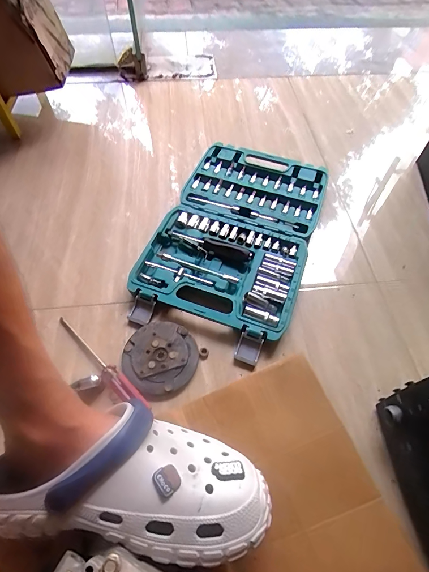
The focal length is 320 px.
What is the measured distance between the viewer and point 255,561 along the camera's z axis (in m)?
0.33

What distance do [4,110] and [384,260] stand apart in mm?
777

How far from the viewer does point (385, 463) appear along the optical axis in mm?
390

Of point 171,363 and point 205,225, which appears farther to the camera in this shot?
point 205,225

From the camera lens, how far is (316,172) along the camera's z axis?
0.63 meters

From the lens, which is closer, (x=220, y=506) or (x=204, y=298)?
(x=220, y=506)

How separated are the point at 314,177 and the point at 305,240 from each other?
17.2cm

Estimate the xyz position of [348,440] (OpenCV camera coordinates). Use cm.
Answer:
(14.3, 16.4, 34.4)

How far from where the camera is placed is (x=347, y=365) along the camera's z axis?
45.9 centimetres

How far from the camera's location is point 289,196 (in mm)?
597

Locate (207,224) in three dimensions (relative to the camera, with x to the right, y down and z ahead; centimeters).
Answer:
(-1.1, -10.5, 55.0)

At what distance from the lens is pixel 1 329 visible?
0.23 m

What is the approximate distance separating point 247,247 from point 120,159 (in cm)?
35.7

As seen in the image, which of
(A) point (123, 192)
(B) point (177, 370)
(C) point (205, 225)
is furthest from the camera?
(A) point (123, 192)

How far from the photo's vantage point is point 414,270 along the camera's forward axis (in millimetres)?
542

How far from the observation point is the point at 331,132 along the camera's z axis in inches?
32.48

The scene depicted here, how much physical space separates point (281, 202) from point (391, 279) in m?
0.23

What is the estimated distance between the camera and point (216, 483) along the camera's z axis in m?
0.28

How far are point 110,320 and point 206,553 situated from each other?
314mm

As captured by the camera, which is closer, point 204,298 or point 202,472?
point 202,472

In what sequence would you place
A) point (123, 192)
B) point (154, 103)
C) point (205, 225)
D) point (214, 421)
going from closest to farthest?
point (214, 421), point (205, 225), point (123, 192), point (154, 103)

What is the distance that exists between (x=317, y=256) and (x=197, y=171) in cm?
27.6

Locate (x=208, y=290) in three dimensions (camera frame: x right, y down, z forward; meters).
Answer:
(-0.009, 0.007, 0.485)
